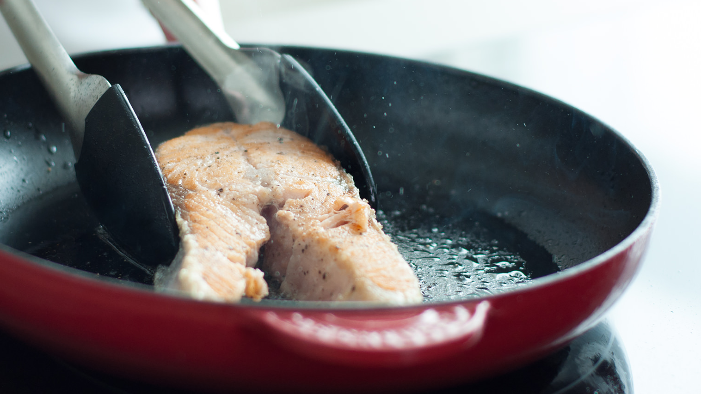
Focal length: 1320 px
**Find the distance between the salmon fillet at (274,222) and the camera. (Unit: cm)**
45.5 cm

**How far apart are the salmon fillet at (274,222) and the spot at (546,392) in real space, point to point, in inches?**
4.4 in

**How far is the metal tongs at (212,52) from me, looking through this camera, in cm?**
50.3 cm

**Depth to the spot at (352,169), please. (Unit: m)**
0.484 m

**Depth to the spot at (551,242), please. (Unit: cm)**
47.8 cm

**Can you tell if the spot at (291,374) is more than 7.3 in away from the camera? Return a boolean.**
true

